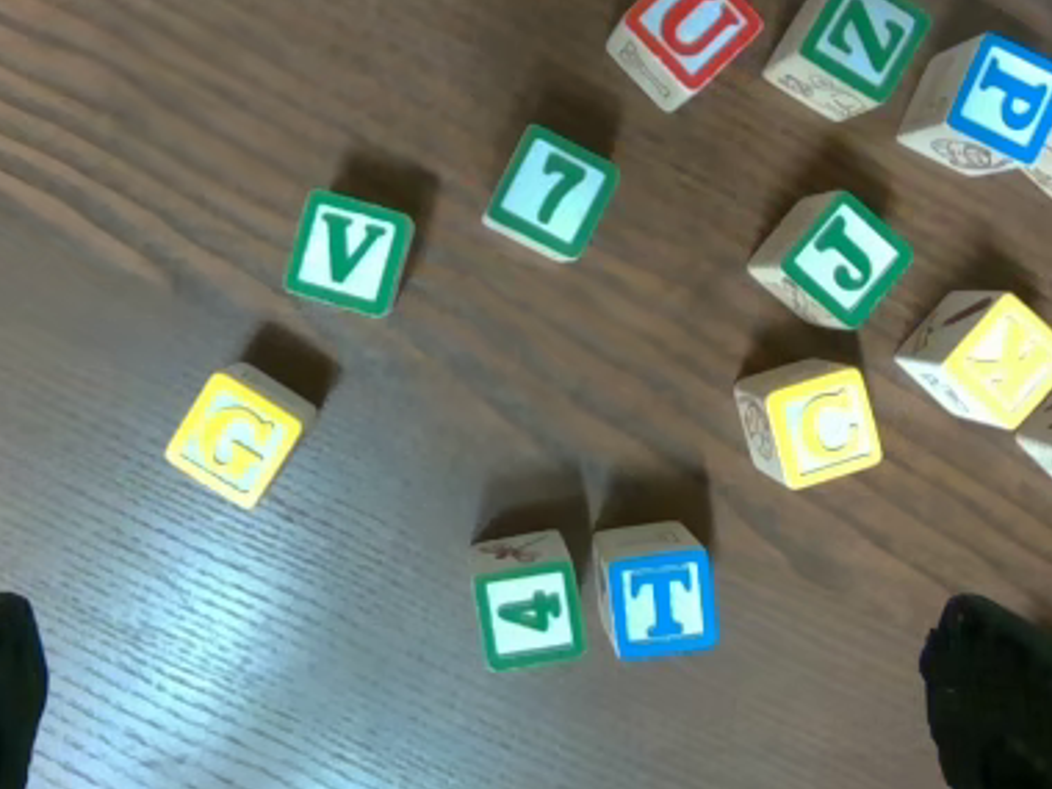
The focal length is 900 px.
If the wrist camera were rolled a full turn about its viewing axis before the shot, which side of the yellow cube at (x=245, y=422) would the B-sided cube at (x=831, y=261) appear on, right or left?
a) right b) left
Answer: a) right
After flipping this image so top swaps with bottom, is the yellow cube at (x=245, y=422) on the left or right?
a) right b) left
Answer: b) left
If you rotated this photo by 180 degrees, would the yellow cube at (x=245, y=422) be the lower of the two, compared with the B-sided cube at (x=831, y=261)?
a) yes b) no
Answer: b) no
